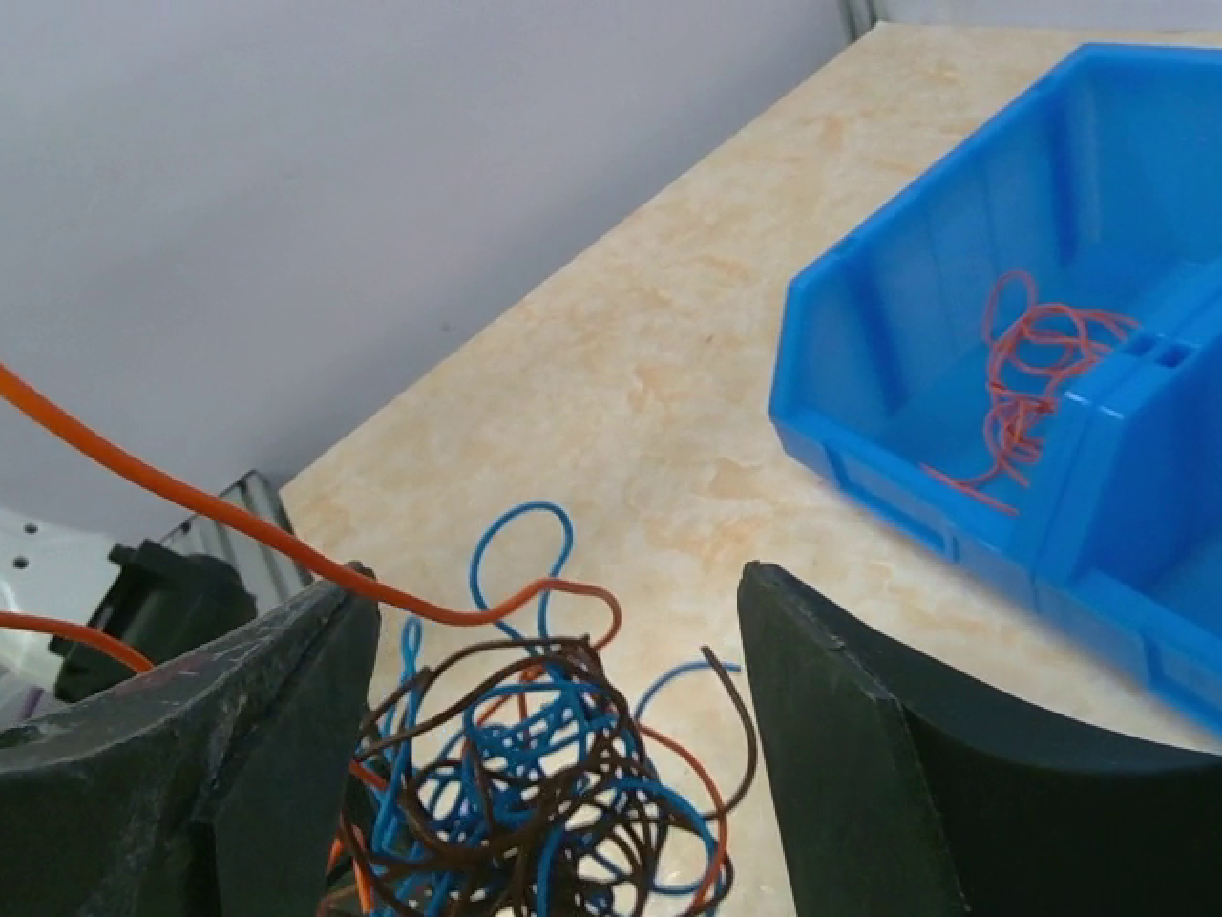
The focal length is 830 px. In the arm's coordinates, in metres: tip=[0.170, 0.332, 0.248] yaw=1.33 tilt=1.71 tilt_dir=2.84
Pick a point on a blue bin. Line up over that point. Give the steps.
Blue bin: at (1171, 182)
Spot straight below the gripper: below the picture
Offset right in the picture ≈ 0.249 m
Offset up in the picture ≈ 0.294 m
Picture right, in the arm's axes = (cos(yaw), sin(yaw)) = (cos(1.33), sin(1.33)) = (0.238, 0.971)
Picture up, in the arm's axes = (-sin(yaw), cos(yaw)) = (-0.971, 0.238)
Move = offset right × picture right + offset up × picture up = 0.249 × (0.238, 0.971) + 0.294 × (-0.971, 0.238) = (-0.226, 0.312) m
Goal = tip + move = (0.170, 0.332) + (-0.226, 0.312) = (-0.056, 0.644) m
Length of the move = √((-0.226)² + 0.312²) = 0.385 m
Lined up before moving (within 0.02 m)? 0.385 ≥ 0.02, so no
